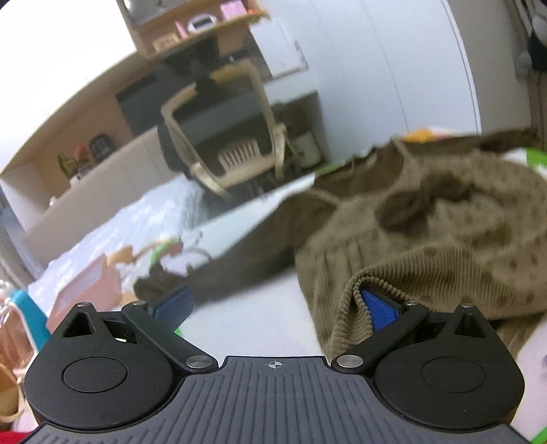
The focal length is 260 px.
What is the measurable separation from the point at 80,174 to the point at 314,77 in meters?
1.85

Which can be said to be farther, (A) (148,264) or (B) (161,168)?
(B) (161,168)

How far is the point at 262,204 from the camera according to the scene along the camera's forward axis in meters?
0.47

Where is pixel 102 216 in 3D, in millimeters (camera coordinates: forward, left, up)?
(1446, 1164, 71)

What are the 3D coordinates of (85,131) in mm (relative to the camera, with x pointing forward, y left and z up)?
(1634, 1620, 812)

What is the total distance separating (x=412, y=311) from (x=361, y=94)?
1311 millimetres

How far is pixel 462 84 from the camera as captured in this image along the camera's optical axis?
0.55 meters

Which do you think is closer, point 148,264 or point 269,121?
point 148,264

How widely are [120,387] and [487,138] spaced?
0.51 metres

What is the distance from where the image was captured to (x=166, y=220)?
2.507 ft

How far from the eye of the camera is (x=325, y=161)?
212.1 cm

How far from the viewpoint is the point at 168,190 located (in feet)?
3.91

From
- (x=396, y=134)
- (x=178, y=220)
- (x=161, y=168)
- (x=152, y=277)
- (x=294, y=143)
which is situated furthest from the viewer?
(x=294, y=143)

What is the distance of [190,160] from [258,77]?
20.10 inches

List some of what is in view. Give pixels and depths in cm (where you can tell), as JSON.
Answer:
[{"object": "white mat", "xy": [259, 307], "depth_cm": 28.5}, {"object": "brown dotted sweater", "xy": [444, 245]}]

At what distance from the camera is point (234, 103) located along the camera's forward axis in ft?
3.49

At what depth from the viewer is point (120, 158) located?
135.1 centimetres

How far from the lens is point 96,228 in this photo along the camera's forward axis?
4.793 ft
